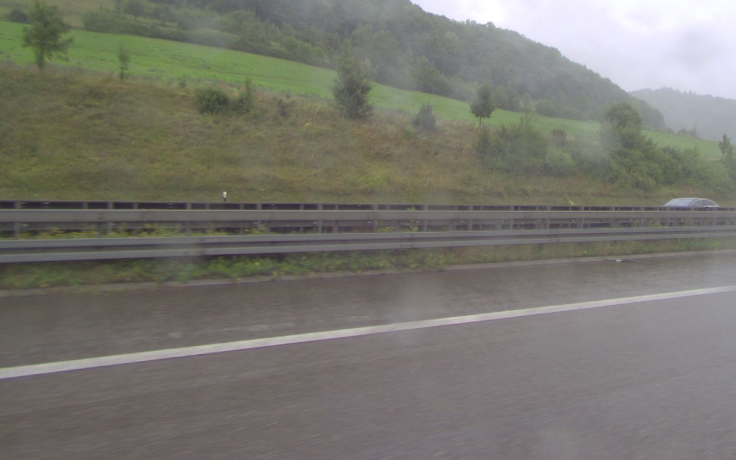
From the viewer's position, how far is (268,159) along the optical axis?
118 feet

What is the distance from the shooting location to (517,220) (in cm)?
1338

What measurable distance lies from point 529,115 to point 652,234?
115 ft

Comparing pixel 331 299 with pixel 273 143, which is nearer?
pixel 331 299

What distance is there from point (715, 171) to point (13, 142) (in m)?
61.4

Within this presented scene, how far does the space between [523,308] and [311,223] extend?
5.82 metres

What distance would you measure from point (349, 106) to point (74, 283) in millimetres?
38121

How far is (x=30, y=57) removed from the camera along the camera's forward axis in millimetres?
38534

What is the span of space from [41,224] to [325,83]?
126ft

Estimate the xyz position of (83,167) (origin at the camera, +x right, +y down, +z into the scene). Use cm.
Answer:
(-1462, -314, 2956)

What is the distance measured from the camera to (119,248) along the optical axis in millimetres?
8816

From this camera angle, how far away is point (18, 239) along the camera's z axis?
8.26 m

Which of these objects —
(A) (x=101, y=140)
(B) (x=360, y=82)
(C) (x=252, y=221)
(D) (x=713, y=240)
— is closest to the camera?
(C) (x=252, y=221)

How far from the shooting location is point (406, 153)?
4225 cm

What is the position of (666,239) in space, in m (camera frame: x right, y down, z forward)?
(8.39, 0.27, 14.86)

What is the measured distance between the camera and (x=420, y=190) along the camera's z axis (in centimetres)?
3737

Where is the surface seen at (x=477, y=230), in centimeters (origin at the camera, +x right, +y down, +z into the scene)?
(239, 2, 1175)

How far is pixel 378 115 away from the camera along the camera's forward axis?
4810 cm

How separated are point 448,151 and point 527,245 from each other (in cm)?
3286

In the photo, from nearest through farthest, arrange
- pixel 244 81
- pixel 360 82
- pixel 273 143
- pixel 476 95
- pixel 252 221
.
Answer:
pixel 252 221 → pixel 273 143 → pixel 244 81 → pixel 360 82 → pixel 476 95

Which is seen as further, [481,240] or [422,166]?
[422,166]

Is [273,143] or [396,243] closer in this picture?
[396,243]

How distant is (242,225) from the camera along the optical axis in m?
10.7
